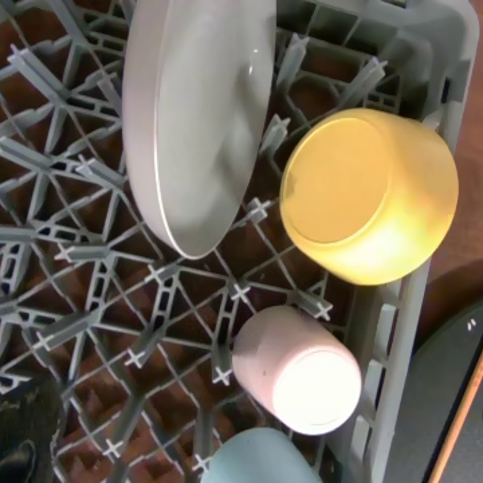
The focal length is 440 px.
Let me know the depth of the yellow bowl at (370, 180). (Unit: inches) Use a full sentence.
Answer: The yellow bowl at (370, 180) lies at roughly 9.9 in from the camera.
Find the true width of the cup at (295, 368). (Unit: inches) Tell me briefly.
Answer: In reality, the cup at (295, 368) is 2.4 in wide.
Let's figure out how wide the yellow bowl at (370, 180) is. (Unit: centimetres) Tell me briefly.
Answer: Edge to edge, the yellow bowl at (370, 180) spans 11.2 cm.
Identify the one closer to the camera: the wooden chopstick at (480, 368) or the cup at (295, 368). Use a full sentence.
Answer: For the wooden chopstick at (480, 368) versus the cup at (295, 368), closer to the camera is the cup.
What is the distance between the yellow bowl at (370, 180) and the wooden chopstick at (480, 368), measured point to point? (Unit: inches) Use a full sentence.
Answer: The distance of the yellow bowl at (370, 180) from the wooden chopstick at (480, 368) is about 9.2 in.
